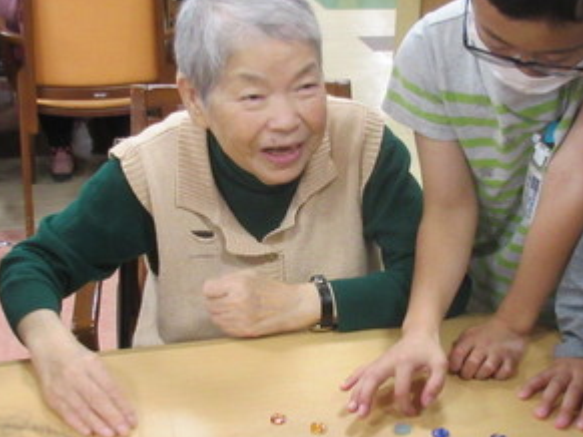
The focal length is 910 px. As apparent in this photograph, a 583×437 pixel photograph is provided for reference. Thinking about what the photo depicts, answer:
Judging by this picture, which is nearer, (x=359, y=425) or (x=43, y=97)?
(x=359, y=425)

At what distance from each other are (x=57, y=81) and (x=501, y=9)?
254cm

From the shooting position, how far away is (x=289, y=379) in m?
1.20

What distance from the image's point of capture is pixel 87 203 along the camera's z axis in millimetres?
1442

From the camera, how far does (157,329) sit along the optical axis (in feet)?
5.29

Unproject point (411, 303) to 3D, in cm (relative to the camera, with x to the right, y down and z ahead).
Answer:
(18, 12, 131)

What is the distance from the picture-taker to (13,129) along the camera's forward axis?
14.8 ft

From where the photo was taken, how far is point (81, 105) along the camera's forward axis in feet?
11.3

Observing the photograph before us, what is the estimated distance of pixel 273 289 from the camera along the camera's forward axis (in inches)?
51.3

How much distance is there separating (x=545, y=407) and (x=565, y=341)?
126 millimetres

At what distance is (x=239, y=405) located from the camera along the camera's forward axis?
1.13 meters

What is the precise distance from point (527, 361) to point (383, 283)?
0.25 meters

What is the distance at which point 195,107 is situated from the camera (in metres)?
1.42

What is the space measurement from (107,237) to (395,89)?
1.66 feet

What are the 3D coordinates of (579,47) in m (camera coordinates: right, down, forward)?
(0.37, -0.22, 1.17)

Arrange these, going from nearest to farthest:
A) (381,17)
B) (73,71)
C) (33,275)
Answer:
(33,275), (73,71), (381,17)

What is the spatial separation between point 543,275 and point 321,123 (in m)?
0.40

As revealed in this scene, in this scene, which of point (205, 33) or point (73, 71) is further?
point (73, 71)

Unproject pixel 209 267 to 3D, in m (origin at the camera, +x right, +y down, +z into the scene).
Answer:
(-0.13, 0.08, 1.46)

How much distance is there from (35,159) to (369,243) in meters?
3.03

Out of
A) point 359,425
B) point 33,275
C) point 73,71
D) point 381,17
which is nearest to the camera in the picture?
point 359,425

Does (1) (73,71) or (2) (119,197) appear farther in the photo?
(1) (73,71)

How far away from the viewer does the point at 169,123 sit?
1.47m
